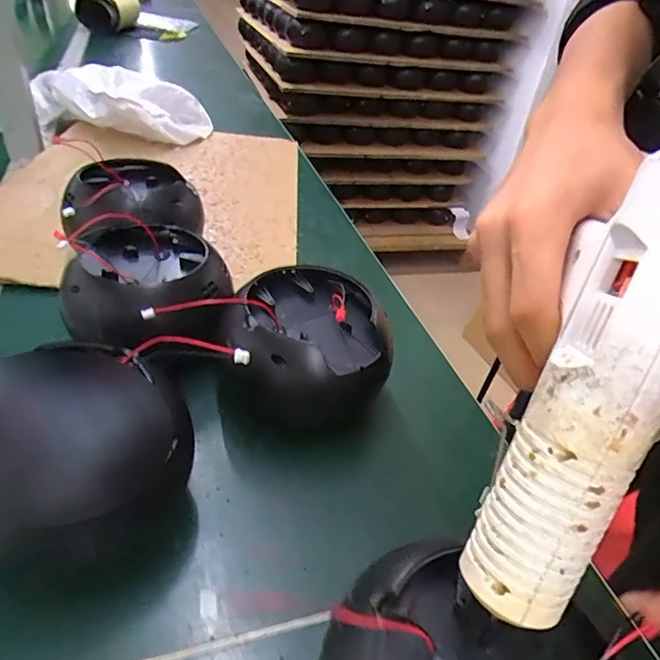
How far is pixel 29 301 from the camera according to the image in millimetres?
465

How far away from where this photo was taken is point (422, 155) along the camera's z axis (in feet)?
6.102

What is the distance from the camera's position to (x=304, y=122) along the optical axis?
1.665 m

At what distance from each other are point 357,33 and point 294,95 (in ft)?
0.844

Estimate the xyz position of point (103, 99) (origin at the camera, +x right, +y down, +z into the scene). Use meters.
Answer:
(-0.331, -0.337, 0.725)

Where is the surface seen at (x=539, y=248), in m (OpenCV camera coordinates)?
(0.089, -0.035, 0.214)

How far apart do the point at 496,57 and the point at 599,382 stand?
185.7 centimetres

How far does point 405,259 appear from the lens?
1.907 m

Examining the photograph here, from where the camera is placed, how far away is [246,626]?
272 millimetres

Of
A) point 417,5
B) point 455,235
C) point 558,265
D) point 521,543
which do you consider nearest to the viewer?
point 521,543

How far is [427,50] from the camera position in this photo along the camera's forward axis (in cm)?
162.0

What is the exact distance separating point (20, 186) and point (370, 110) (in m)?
1.340

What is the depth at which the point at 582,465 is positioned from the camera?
0.538ft

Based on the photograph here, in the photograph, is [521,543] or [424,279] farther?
[424,279]

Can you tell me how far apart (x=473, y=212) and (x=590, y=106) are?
179.0cm

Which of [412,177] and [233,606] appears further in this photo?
[412,177]

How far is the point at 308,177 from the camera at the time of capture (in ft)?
2.562

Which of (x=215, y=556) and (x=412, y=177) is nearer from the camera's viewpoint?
(x=215, y=556)

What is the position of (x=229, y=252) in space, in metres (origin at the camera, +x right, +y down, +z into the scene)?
(-0.115, -0.089, 0.570)

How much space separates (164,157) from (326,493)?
60.4 centimetres

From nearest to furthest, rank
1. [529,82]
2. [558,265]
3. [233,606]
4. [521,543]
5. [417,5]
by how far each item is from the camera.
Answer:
[521,543], [558,265], [233,606], [417,5], [529,82]

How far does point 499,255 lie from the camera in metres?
0.230

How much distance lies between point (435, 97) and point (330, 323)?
5.353ft
